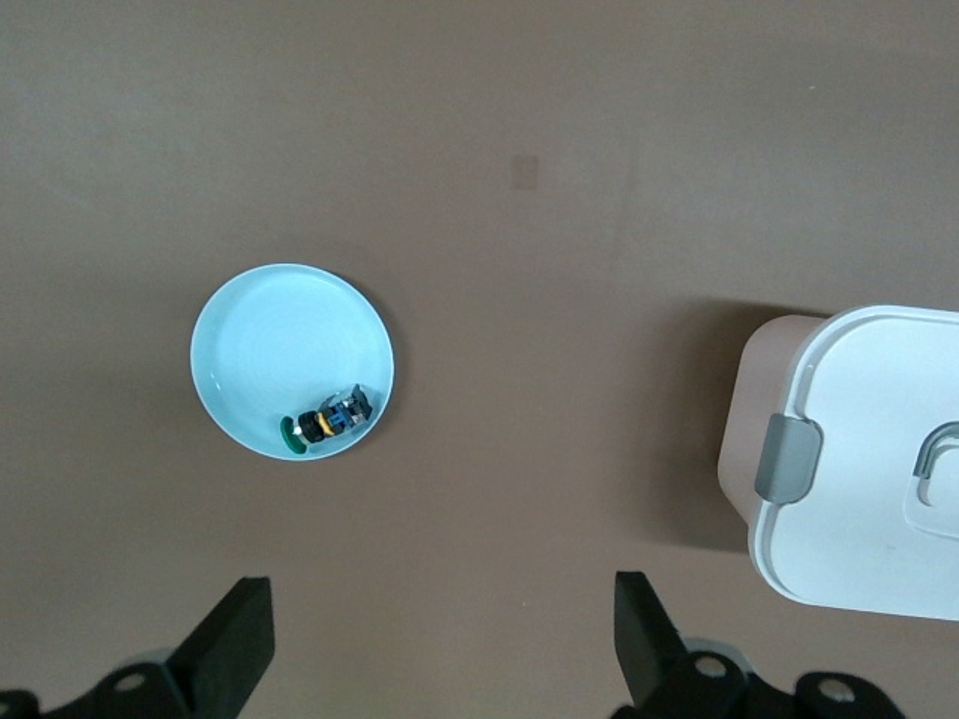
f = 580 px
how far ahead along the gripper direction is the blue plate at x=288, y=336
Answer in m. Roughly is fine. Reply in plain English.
That'd be 0.38 meters.

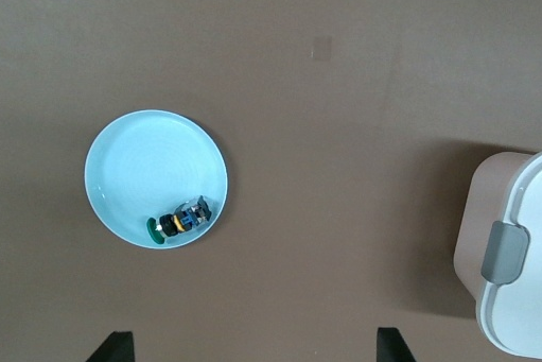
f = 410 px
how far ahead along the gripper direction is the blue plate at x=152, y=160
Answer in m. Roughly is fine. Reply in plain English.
That'd be 0.39 meters.

